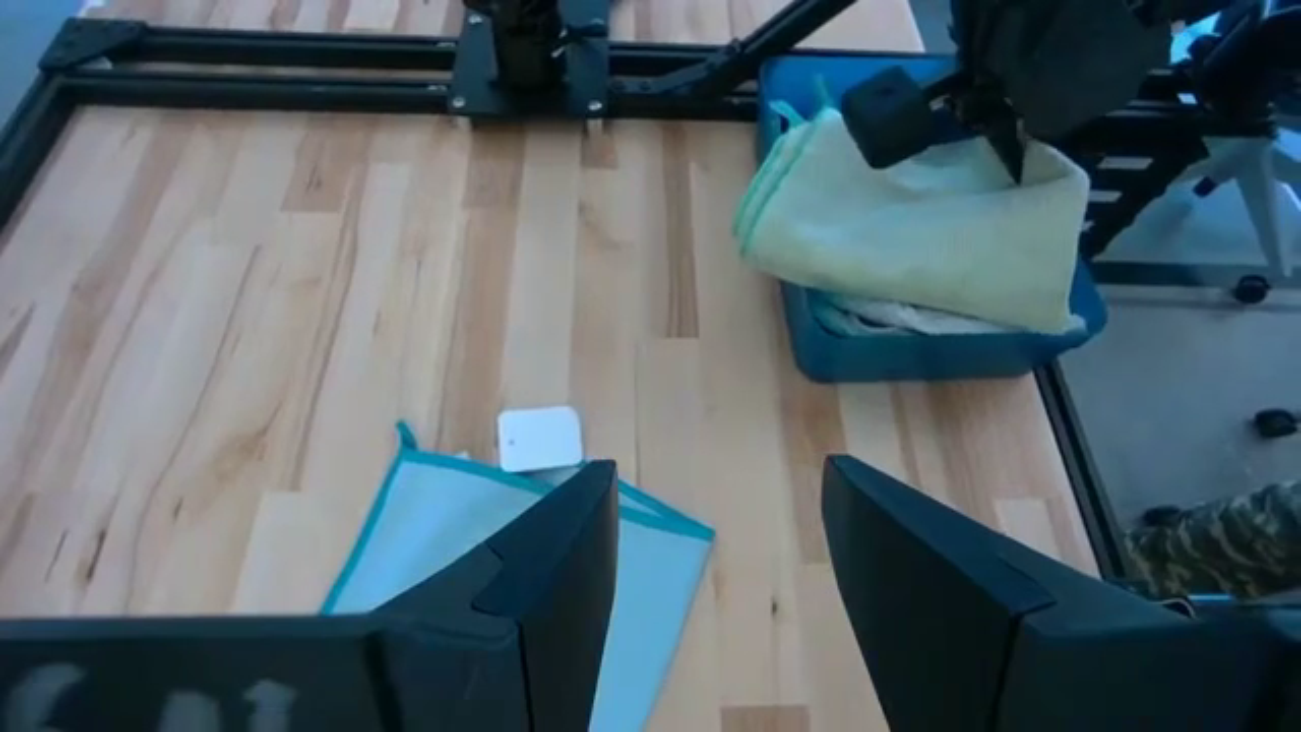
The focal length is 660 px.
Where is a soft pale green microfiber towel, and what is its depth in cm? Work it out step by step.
Position in the image: (923, 232)
Edge pixels: (752, 182), (1075, 244)
Apparent span = √((1075 − 752)² + (244 − 182)²) = 329 px
Actual span ≈ 19.2 cm
Distance from the camera = focal length × actual span / apparent span = 660 × 19.2 / 329 = 38.5 cm
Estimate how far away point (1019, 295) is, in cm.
37.7
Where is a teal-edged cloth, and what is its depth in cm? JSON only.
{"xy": [450, 499], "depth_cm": 38.6}
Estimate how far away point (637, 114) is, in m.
0.551
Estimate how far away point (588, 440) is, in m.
0.411
